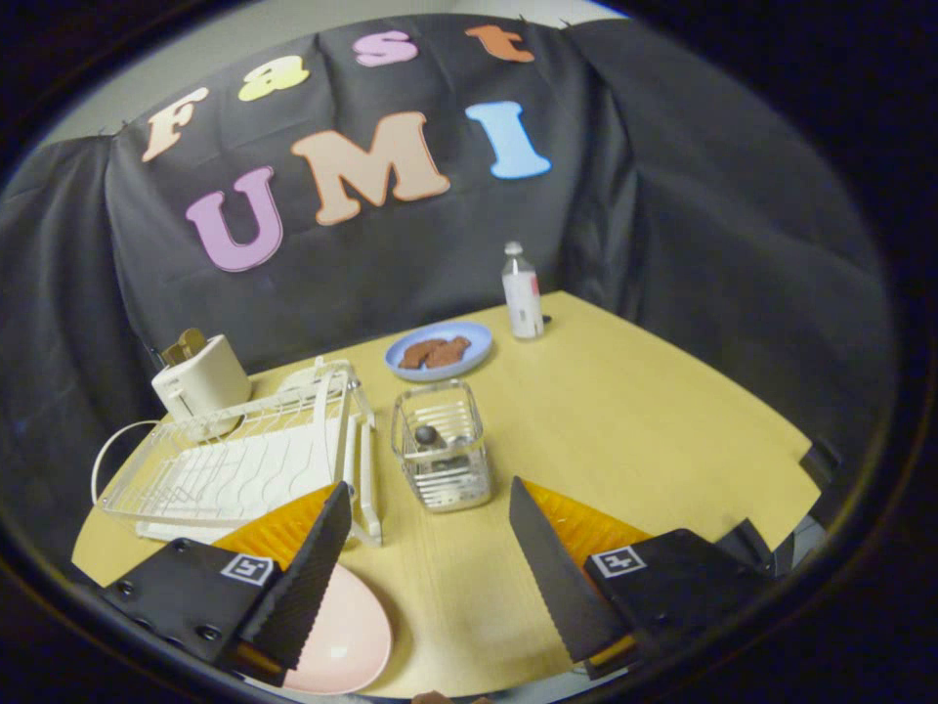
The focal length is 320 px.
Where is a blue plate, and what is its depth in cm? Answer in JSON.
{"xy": [445, 330], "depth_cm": 66.3}
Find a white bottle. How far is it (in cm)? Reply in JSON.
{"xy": [518, 272], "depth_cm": 50.2}
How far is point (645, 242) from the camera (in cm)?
75.5
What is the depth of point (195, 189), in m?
0.57
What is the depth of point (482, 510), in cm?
25.4
